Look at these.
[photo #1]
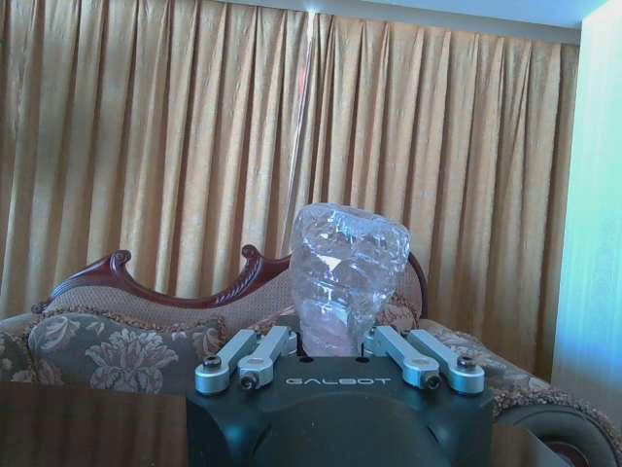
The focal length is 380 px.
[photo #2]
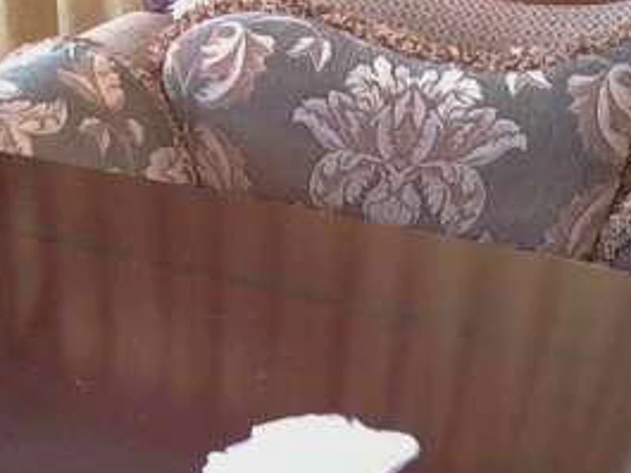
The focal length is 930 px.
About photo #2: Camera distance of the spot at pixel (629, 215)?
~4 feet
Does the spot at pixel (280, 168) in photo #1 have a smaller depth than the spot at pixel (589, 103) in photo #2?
no
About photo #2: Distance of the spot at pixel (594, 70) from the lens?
~4 feet
